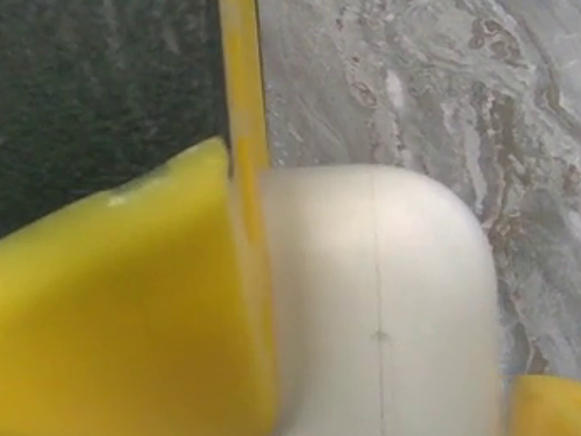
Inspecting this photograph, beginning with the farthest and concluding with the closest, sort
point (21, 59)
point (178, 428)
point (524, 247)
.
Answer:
point (524, 247)
point (178, 428)
point (21, 59)

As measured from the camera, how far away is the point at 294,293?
0.071 metres

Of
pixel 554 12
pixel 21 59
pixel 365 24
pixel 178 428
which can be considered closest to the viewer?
pixel 21 59

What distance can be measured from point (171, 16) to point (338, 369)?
4.4cm

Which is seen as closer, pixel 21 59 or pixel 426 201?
pixel 21 59

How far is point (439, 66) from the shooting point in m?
0.475

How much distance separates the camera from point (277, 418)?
72 millimetres

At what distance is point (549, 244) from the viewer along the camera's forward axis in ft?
1.388

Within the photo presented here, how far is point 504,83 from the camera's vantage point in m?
0.487

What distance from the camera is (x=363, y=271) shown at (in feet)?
0.237

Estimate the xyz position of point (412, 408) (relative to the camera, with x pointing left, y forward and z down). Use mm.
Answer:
(-14, 75, 21)

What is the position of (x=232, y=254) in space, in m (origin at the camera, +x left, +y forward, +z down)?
(0.004, 0.051, 0.003)

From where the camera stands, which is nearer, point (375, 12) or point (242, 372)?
point (242, 372)

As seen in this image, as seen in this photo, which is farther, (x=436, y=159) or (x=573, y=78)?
(x=573, y=78)

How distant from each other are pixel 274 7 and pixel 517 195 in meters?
0.208

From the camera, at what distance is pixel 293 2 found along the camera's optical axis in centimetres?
45.9

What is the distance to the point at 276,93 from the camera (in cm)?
41.3

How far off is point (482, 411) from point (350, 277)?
23 millimetres

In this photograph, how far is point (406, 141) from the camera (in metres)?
0.428

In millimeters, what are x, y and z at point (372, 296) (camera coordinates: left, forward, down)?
(-9, 73, 8)

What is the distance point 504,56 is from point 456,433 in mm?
475

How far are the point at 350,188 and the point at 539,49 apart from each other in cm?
50.4
